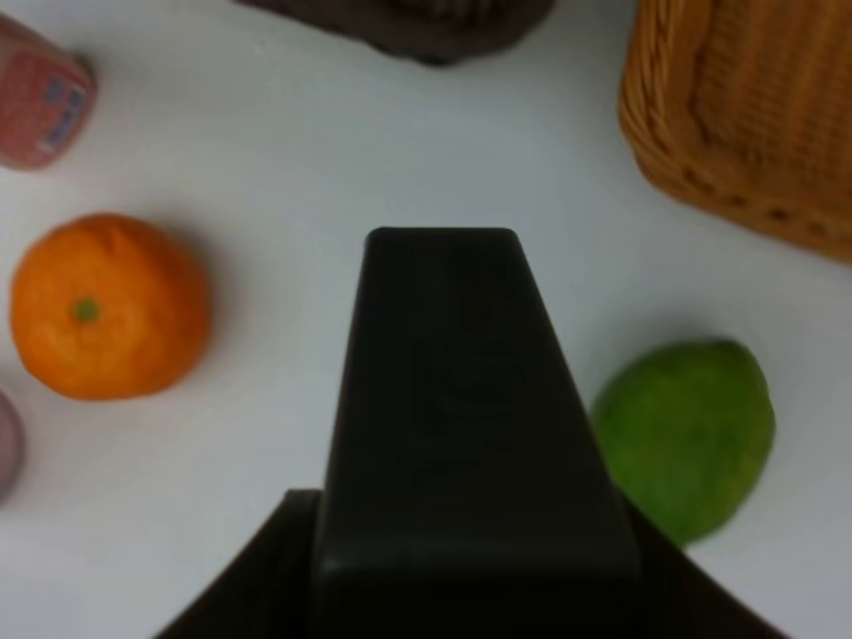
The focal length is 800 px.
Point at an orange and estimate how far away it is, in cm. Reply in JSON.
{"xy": [109, 306], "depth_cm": 29.9}
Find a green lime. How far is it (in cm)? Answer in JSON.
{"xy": [684, 434], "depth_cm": 29.0}
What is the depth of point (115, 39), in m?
0.355
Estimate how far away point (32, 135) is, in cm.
32.5
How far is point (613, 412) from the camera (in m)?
0.305
